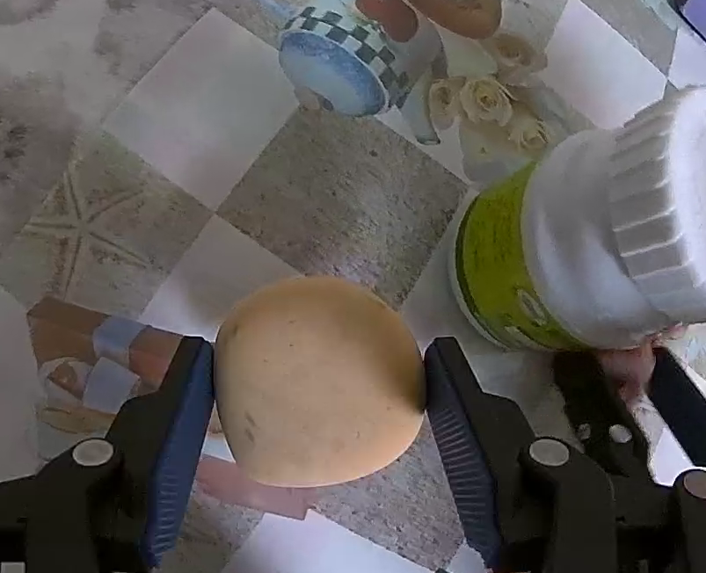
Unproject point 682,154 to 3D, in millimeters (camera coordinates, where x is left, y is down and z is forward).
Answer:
(-63, -23, 86)

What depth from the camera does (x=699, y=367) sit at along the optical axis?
207 millimetres

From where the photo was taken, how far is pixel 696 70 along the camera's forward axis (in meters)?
0.231

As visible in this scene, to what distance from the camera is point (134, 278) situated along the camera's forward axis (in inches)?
6.10

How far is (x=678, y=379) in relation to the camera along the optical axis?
0.559 ft

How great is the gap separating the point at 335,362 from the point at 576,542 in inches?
2.47

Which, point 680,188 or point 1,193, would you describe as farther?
point 1,193

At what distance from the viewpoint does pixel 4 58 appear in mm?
149

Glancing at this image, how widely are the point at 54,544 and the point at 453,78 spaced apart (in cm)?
19.0

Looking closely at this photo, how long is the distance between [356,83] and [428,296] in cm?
7.8

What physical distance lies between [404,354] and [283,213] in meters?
0.073

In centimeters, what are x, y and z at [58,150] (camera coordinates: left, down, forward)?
(9.5, -4.2, 15.2)

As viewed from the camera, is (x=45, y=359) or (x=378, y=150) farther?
(x=378, y=150)

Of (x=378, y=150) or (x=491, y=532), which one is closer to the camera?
(x=491, y=532)

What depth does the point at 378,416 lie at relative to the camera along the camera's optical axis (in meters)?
0.111

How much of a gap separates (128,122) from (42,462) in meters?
0.114

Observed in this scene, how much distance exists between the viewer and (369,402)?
4.38 inches

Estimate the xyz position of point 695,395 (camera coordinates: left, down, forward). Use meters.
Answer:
(-0.122, 0.042, 0.162)

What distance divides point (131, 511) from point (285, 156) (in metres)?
0.127

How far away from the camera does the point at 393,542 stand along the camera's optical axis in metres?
0.166

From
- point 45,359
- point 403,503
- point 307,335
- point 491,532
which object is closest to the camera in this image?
point 491,532

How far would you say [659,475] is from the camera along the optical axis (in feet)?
0.641

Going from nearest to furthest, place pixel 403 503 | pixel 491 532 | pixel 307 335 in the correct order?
pixel 491 532 < pixel 307 335 < pixel 403 503
